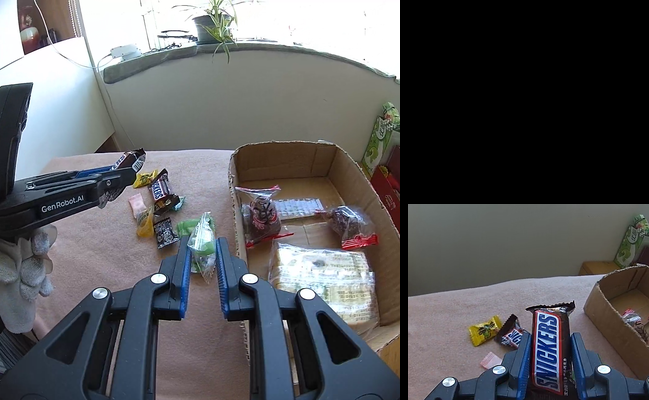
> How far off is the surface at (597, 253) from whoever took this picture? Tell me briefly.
About 800 mm.
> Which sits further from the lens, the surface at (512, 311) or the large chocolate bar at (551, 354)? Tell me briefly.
Probably the surface at (512, 311).
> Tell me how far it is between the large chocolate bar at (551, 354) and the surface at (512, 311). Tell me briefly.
About 155 mm, straight-line.
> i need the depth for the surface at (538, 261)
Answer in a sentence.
That's 746 mm.
